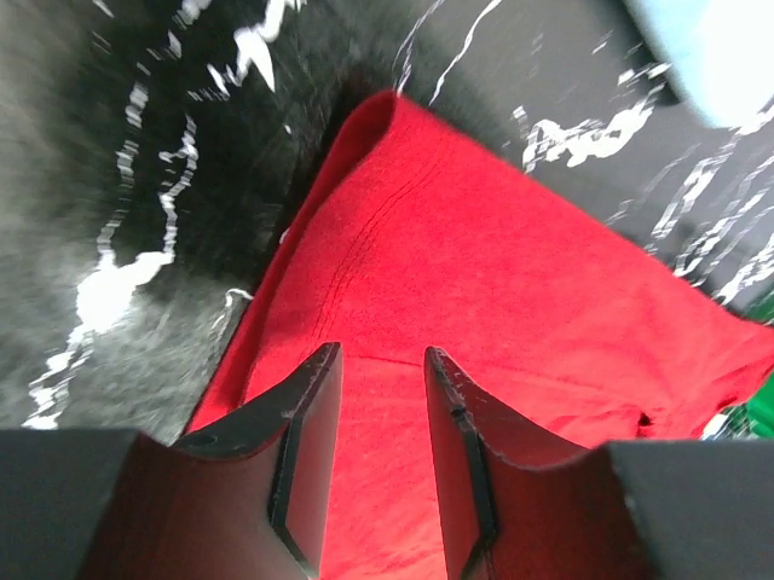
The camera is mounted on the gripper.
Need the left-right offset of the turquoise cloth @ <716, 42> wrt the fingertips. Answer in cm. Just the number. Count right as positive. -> 11.2
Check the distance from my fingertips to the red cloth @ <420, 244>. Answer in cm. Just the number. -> 4.2
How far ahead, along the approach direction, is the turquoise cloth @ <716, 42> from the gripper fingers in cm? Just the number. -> 8.6
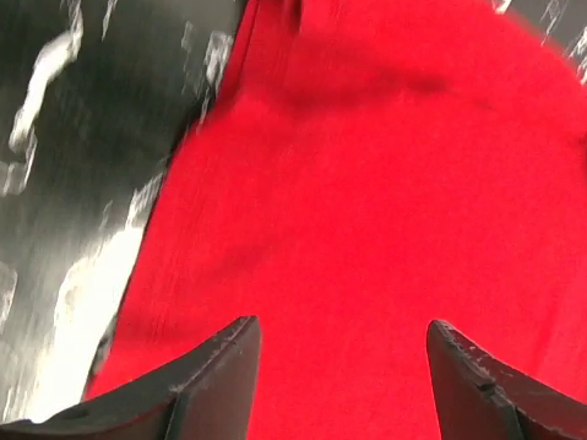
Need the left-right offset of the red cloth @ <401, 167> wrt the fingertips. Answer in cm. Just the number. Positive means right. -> 3.7
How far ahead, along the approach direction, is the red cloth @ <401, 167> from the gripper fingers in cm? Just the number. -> 19.5
